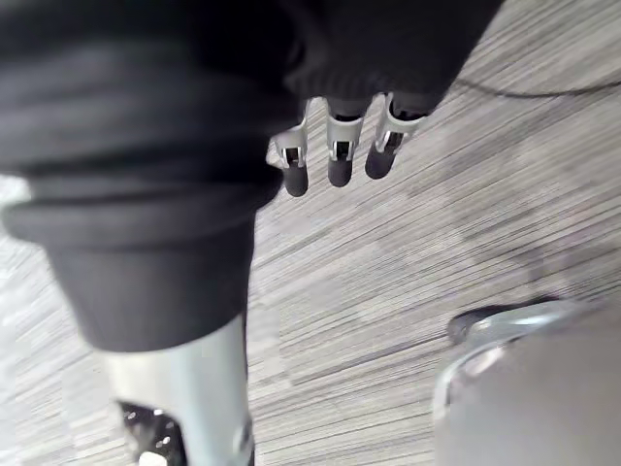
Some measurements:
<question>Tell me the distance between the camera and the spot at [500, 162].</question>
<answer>54.8 cm</answer>
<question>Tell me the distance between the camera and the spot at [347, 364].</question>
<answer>65.1 cm</answer>
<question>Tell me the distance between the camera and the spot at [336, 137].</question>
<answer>14.7 cm</answer>
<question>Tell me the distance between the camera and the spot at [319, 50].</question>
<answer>6.2 cm</answer>
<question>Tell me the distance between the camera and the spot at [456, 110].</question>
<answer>58.2 cm</answer>
